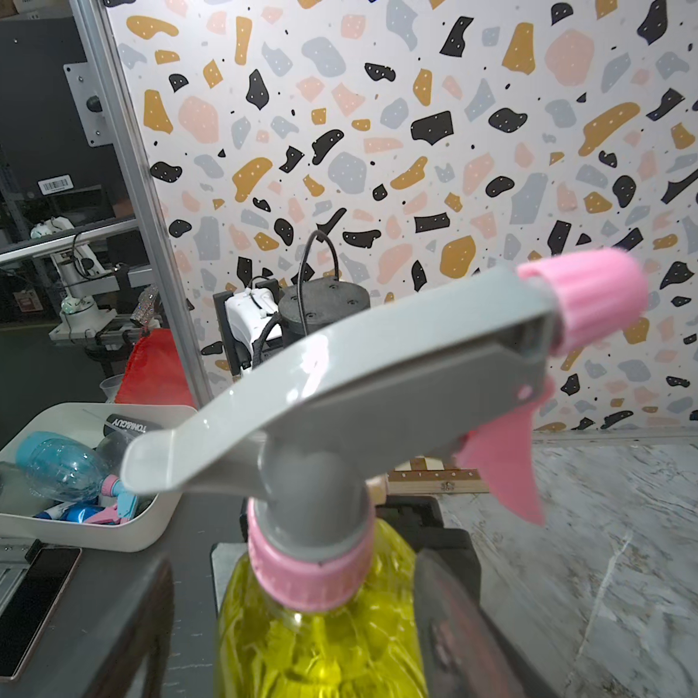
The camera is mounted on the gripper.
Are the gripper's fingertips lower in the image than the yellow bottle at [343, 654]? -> no
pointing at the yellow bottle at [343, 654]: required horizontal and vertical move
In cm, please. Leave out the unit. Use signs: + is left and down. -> [-1.2, +1.9]
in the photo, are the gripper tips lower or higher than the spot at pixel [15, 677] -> higher
